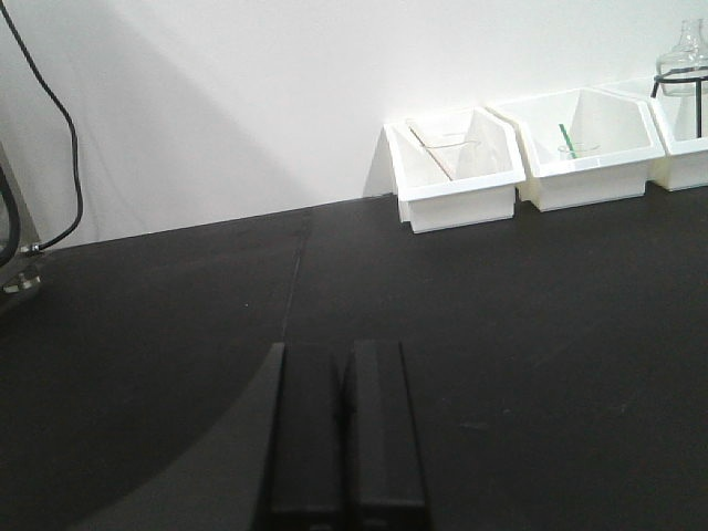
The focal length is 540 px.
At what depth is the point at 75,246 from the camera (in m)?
0.93

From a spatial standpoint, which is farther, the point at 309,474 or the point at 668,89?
the point at 668,89

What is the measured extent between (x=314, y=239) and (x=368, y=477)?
0.68m

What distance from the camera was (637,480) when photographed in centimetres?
30.0

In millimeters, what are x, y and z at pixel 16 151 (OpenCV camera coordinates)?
(-517, -142, 875)

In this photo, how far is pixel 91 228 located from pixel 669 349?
846mm

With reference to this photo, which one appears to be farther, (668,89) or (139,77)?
(139,77)

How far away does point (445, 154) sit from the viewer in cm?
85.0

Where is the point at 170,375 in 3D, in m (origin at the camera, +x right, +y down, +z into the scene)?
(-0.153, 0.122, 0.492)

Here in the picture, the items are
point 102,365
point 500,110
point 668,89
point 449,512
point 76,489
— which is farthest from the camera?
point 500,110

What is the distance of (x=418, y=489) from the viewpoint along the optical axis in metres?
0.07

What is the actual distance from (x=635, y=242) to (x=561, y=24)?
403mm

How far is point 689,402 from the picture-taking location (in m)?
0.35

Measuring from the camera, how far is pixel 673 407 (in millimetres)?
345

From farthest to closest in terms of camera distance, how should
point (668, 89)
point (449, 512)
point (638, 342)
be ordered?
point (668, 89) → point (638, 342) → point (449, 512)

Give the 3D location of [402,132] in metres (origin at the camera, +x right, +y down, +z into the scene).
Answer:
(0.088, -0.156, 0.788)

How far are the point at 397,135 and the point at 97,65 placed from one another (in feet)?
1.53

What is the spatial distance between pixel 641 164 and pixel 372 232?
1.092ft

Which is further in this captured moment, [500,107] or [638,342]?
[500,107]

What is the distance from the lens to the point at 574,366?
1.310 feet

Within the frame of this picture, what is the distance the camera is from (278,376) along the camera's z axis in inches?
4.03

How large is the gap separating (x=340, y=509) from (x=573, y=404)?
1.104 feet

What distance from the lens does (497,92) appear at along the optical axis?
2.759 feet
